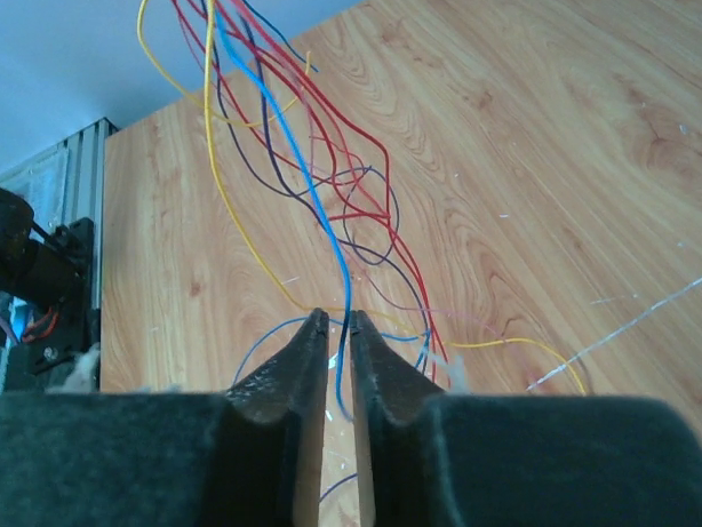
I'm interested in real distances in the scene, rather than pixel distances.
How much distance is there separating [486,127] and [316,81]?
9.34 inches

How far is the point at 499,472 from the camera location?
0.04 m

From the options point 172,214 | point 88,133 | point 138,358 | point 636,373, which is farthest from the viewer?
point 88,133

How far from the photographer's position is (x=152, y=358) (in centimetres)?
42.2

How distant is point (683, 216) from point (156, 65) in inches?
26.29

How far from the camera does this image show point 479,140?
17.01 inches

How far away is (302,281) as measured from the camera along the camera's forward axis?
1.356ft

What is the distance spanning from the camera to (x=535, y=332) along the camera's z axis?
327mm

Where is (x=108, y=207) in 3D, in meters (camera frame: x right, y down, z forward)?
(-0.315, -0.073, 0.567)

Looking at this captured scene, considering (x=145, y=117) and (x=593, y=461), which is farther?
(x=145, y=117)

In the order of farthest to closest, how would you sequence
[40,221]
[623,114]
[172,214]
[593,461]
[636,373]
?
[40,221] > [172,214] > [623,114] > [636,373] > [593,461]

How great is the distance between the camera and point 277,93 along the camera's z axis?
1.885ft

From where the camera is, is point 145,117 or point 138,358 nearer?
point 138,358

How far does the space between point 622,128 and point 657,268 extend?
0.14m

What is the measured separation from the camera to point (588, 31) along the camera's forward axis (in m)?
0.46

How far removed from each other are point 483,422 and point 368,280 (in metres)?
0.35

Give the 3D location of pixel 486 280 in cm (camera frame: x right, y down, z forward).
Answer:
(10.8, 1.4, 35.9)

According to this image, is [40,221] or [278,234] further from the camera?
[40,221]

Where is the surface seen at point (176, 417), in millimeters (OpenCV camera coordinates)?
(-13, 11, 32)

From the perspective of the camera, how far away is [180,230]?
0.50 meters

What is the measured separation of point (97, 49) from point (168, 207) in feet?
0.94

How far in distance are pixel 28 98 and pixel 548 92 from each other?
0.70 metres

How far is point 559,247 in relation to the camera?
13.91 inches
